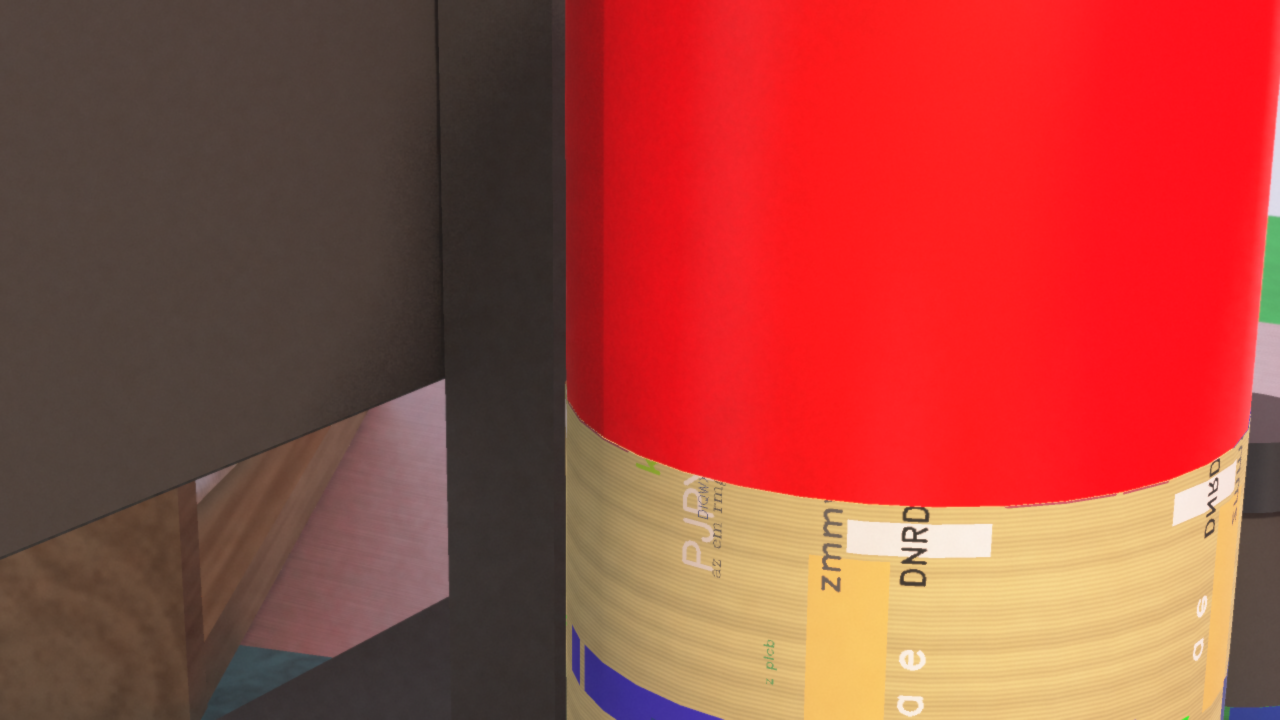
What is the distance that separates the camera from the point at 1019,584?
0.867 feet

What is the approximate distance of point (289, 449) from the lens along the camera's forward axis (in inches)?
27.25

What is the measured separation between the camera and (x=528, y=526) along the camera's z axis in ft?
1.421

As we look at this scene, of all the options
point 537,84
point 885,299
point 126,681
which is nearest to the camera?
point 885,299

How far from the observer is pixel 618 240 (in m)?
0.272

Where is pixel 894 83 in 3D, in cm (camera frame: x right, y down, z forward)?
(2.7, -2.9, 24.7)

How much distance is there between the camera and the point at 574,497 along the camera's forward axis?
29.6cm

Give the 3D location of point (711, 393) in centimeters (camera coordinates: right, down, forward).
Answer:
(0.8, 0.4, 26.6)

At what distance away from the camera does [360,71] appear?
0.402 metres

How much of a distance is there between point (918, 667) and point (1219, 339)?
0.052 meters

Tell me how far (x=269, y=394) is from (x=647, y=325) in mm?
142

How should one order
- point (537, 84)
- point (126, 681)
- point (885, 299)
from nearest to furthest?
1. point (885, 299)
2. point (537, 84)
3. point (126, 681)

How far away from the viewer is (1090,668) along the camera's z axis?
27.1cm

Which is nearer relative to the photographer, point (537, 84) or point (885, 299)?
point (885, 299)

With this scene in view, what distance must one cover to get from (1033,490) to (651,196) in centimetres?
5.5

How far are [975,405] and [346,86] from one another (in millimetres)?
175

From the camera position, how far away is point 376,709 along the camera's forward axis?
53.9cm

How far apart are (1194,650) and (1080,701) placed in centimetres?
2.0

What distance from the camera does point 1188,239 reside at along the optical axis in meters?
0.261

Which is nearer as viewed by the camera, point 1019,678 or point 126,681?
point 1019,678

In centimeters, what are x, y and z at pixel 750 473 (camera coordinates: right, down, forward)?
(1.3, 1.3, 26.5)

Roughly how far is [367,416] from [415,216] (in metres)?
0.358
